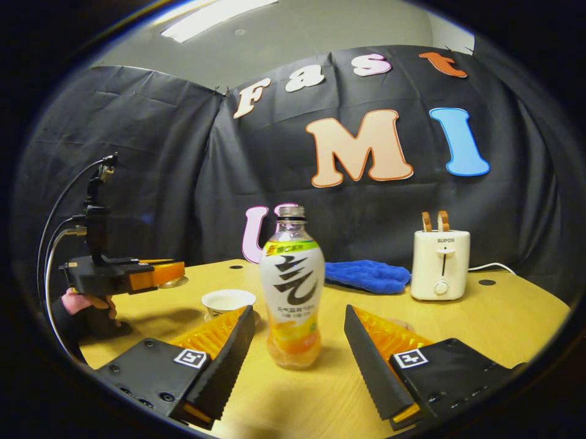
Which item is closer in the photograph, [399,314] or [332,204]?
[399,314]

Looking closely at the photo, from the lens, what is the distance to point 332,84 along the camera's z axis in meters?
0.717

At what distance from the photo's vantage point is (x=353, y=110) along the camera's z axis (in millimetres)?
671

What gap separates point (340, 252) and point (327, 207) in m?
0.220

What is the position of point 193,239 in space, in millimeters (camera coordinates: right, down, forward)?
(-586, 132, 1049)

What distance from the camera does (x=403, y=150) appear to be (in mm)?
587

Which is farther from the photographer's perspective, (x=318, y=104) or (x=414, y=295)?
(x=318, y=104)

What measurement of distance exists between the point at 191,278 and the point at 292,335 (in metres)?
0.538

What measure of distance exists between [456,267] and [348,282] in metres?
0.286

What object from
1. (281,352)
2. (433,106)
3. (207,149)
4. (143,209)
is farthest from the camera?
(207,149)

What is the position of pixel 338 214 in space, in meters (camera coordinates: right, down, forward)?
(0.179, -0.021, 0.760)

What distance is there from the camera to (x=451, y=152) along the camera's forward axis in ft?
1.596

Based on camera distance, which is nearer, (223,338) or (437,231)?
(223,338)

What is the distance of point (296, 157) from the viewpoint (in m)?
0.832

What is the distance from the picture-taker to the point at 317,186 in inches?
30.69

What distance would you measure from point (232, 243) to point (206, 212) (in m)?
0.255

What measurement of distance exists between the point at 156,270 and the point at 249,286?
34.3cm

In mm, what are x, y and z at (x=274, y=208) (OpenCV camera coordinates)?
(-87, -58, 940)

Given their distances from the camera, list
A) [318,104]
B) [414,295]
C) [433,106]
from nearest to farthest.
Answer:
[414,295], [433,106], [318,104]

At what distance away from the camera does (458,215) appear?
0.493 metres

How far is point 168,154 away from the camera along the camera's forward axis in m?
0.947

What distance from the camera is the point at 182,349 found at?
0.221ft

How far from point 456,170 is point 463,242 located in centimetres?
37.4
